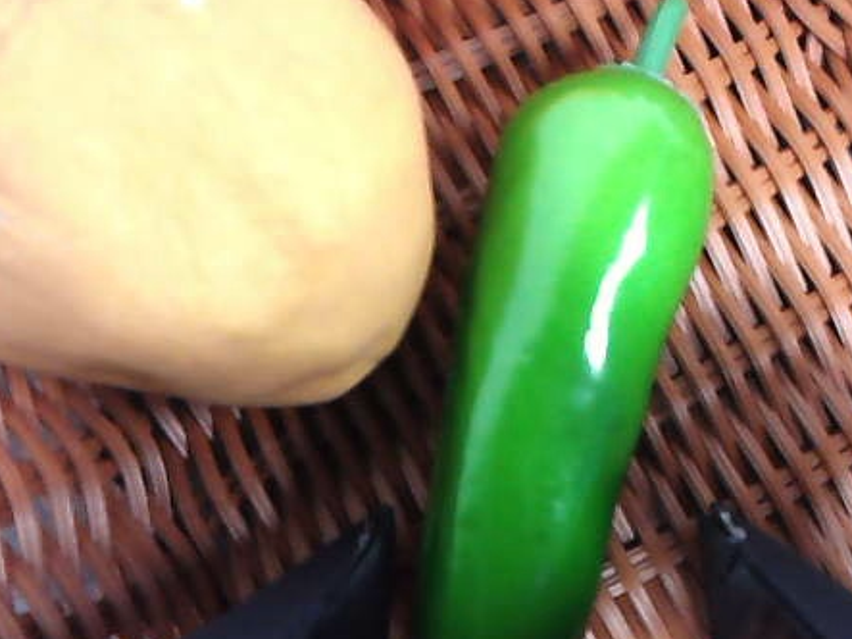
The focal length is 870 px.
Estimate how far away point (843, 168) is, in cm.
15.3
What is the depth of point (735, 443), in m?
0.150
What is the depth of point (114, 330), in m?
0.103
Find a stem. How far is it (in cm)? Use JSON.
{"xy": [660, 35], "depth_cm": 14.4}
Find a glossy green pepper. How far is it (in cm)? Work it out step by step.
Location: (593, 233)
Opposite edges: (450, 386), (638, 427)
Size in the image = √((638 − 450)² + (427 − 386)²) = 192 px
Real size ≈ 2.9 cm
Depth = focal length × real size / size in the image = 870 × 2.9 / 192 = 13.1 cm
